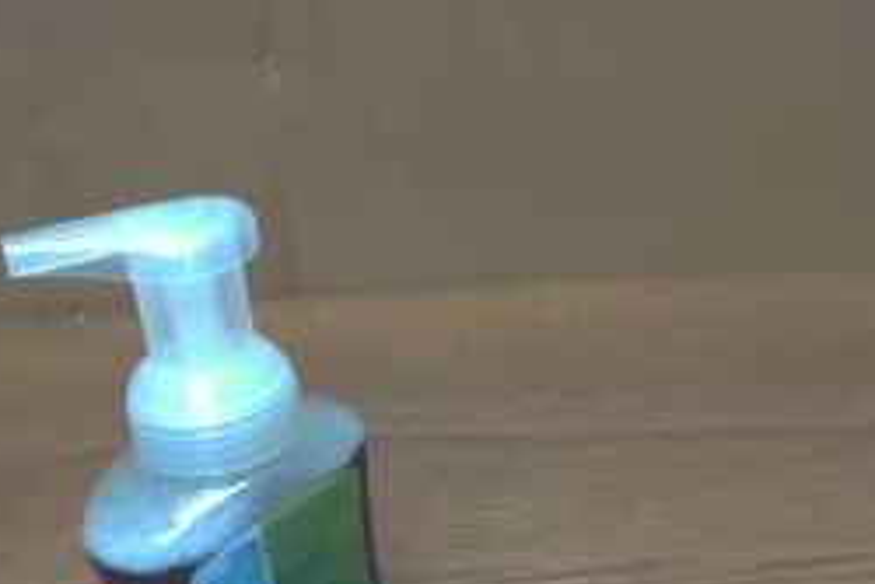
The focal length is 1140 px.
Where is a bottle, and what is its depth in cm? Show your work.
Location: (225, 519)
Opposite edges: (85, 544), (364, 467)
Size in the image = sqrt((364 - 85)^2 + (544 - 467)^2) = 289 px
True size ≈ 7.3 cm
Distance = focal length * true size / size in the image = 1140 * 7.3 / 289 = 28.8 cm
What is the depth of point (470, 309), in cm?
60.0
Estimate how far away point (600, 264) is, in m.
0.617
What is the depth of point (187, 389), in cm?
26.7
